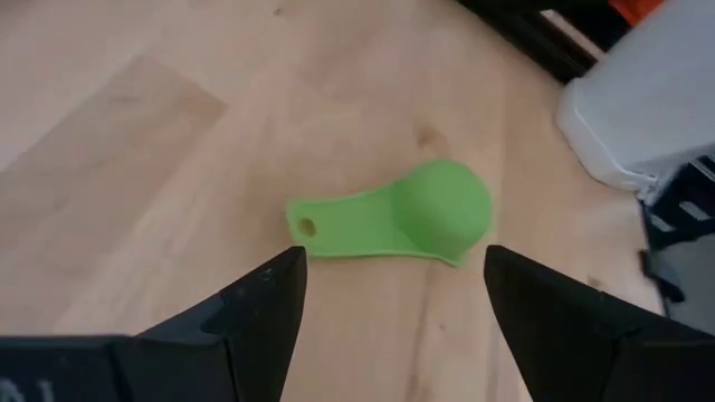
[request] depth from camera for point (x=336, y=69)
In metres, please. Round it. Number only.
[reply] 0.25
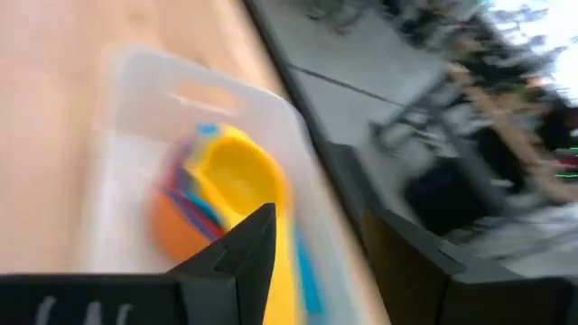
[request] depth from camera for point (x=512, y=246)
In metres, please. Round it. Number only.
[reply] 2.35
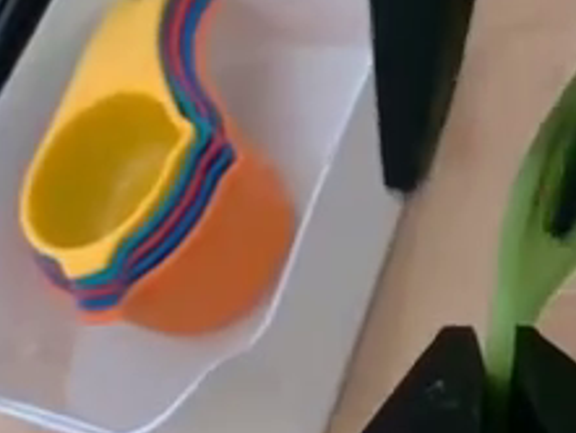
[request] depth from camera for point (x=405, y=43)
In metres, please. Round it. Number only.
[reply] 0.11
